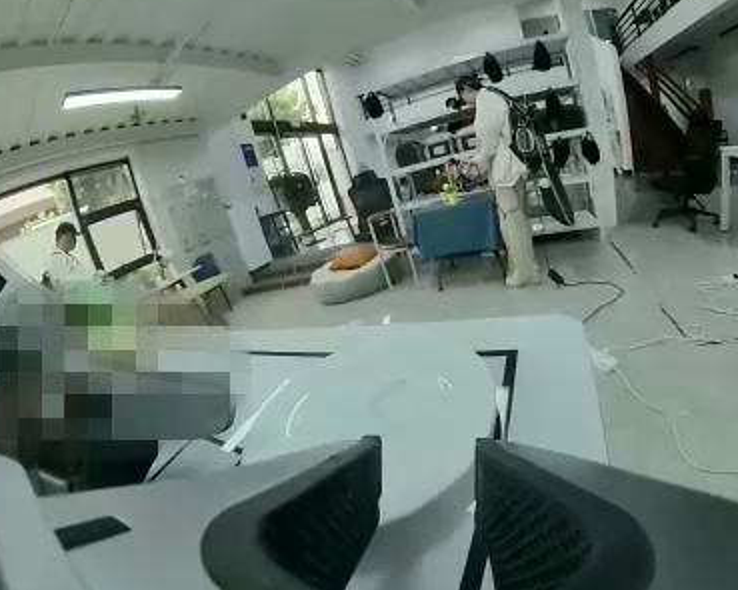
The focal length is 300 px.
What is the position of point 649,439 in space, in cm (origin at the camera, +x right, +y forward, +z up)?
(87.9, 65.6, -48.2)

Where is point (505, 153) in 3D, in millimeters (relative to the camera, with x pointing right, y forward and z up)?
(796, 1589, 871)

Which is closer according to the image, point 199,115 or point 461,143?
point 461,143

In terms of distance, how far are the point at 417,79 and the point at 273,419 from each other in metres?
3.127

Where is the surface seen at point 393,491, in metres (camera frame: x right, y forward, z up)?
(0.008, 0.126, -0.091)

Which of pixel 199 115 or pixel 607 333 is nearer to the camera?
pixel 607 333

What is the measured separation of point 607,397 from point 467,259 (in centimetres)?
214.2

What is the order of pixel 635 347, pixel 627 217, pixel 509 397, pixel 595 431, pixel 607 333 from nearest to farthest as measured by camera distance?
pixel 595 431 < pixel 509 397 < pixel 635 347 < pixel 607 333 < pixel 627 217

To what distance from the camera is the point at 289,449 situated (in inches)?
6.94

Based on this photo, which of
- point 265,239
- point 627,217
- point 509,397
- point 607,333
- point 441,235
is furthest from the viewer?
point 265,239

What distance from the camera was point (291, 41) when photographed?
2.801 metres

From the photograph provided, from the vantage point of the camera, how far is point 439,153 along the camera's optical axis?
2722mm

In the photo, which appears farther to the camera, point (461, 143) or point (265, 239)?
point (265, 239)

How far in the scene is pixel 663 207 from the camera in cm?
230.1

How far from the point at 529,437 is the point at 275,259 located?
206.90 inches

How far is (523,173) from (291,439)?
190.3cm

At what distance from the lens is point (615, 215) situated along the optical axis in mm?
2310

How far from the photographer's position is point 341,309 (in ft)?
9.050

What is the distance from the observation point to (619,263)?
67.58 inches

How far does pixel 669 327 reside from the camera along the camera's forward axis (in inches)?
39.38

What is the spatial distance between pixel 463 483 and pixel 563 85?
3.012m

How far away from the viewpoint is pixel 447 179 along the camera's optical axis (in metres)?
2.195

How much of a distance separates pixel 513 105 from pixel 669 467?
1.931 meters
